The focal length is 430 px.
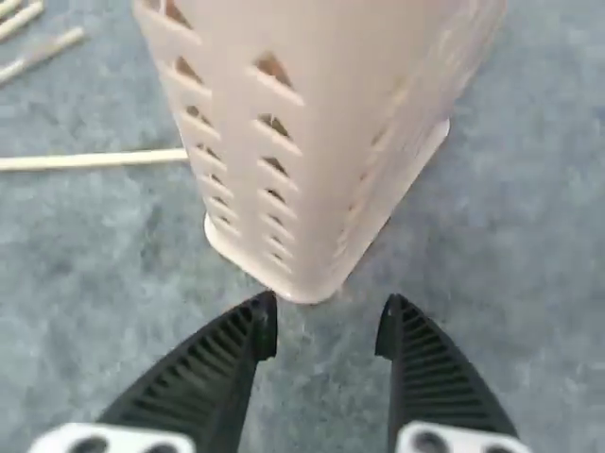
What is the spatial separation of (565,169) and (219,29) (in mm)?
189

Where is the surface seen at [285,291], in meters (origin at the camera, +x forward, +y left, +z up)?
(0.173, 0.005, -0.027)

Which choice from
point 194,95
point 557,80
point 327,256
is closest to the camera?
point 194,95

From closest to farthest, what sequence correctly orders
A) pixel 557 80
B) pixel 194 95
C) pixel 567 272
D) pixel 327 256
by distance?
pixel 194 95 → pixel 327 256 → pixel 567 272 → pixel 557 80

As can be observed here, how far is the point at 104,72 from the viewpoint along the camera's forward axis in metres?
0.23

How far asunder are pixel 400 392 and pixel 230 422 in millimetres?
36

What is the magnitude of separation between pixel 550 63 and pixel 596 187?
0.266 feet

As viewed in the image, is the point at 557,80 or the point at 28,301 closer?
the point at 28,301

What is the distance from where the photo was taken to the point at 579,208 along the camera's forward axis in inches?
7.69

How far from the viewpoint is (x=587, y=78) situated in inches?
9.16

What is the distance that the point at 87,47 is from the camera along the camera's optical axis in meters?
0.24

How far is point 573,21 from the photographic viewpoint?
25.4 cm

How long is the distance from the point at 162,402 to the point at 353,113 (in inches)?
2.66

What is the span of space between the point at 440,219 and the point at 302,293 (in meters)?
0.07

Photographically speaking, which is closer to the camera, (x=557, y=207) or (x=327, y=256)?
(x=327, y=256)

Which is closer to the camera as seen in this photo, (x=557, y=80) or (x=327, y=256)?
(x=327, y=256)

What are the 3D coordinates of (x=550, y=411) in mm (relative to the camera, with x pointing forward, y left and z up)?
(159, -94, -69)

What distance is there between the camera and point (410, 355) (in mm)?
101

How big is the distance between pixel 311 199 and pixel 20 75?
208mm

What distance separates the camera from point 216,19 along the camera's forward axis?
0.08 m

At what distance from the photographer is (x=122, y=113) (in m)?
0.22

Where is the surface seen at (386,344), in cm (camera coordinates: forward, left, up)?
(11.6, -2.4, -3.3)

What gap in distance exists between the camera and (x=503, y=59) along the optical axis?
0.781 ft
